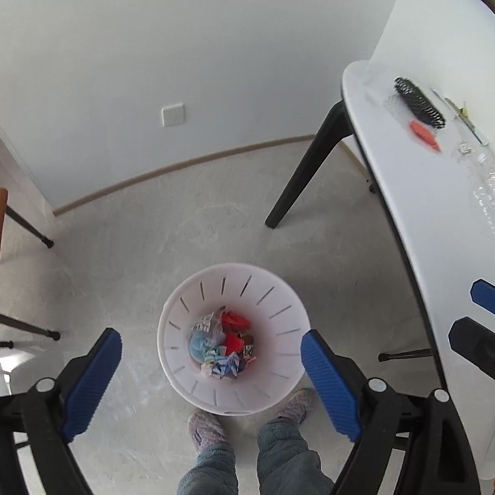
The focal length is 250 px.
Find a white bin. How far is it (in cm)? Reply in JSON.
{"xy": [248, 291], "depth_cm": 51.0}
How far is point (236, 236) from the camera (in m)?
1.057
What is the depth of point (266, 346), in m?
0.555
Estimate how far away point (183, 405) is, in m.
0.820
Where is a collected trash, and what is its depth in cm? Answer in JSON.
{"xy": [220, 341], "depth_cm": 58.0}
